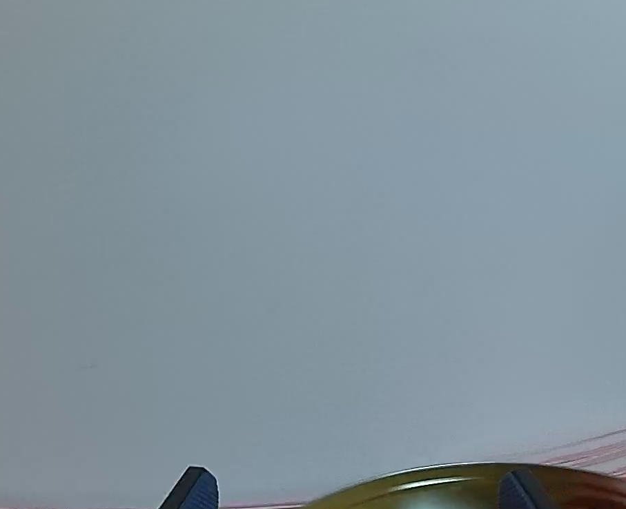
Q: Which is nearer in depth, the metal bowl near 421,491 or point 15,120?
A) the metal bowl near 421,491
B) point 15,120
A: A
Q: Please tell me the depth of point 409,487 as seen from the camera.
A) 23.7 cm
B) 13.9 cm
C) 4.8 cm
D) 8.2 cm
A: A
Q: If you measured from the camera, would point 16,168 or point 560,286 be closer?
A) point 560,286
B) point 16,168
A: B
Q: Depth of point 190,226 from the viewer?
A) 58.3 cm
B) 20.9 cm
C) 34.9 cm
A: C
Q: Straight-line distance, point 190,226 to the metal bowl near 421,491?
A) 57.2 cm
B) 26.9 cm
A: B
